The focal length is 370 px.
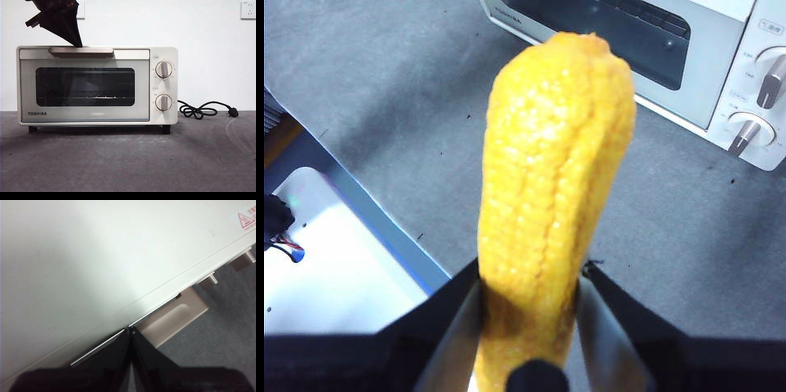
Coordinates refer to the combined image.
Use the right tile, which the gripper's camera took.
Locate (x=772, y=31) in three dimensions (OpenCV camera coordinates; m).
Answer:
(0.138, -0.094, 0.211)

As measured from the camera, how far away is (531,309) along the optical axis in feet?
0.342

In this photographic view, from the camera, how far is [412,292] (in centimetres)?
41.1

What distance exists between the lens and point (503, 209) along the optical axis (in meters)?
0.095

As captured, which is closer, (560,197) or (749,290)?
(560,197)

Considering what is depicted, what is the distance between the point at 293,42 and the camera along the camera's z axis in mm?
600

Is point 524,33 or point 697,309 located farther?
point 524,33

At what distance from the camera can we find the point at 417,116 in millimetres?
486

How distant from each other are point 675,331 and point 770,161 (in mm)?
293

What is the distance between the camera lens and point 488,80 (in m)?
0.477

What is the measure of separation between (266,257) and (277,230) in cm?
4.4

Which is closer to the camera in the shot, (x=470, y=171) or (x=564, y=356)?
(x=564, y=356)

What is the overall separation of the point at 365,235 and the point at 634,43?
36.7 cm

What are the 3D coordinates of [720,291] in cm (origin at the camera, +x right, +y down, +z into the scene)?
(17.1, 8.8, 33.5)

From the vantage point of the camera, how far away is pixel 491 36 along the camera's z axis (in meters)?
0.498

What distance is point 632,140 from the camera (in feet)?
1.321

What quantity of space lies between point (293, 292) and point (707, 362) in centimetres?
50.9

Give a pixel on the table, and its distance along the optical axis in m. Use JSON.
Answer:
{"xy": [386, 90], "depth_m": 0.514}

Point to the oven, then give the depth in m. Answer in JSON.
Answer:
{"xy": [688, 57], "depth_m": 0.282}
